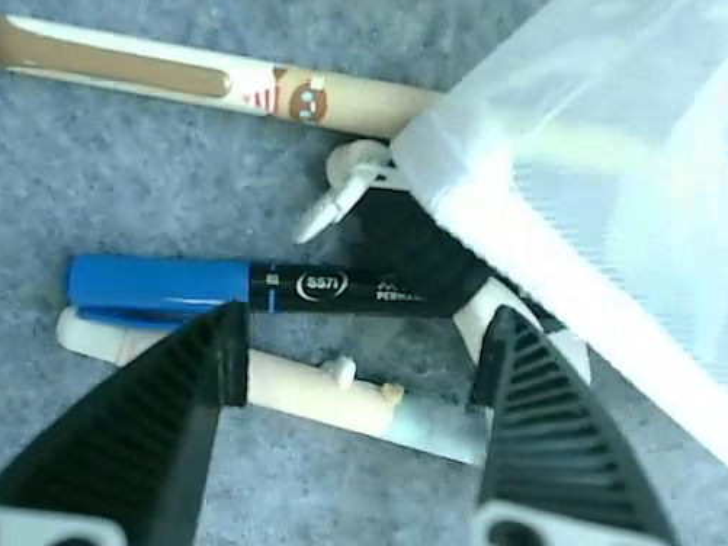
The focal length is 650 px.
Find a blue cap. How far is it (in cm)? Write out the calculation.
Position in the image: (138, 283)
Endpoints: (67, 280), (247, 287)
Size in the image = sqrt((247 - 67)^2 + (287 - 280)^2) = 180 px
True size: about 3.9 cm
Distance = focal length * true size / size in the image = 650 * 3.9 / 180 = 14.1 cm
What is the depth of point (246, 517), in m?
0.18
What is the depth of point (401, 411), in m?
0.16
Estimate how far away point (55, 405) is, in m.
0.17
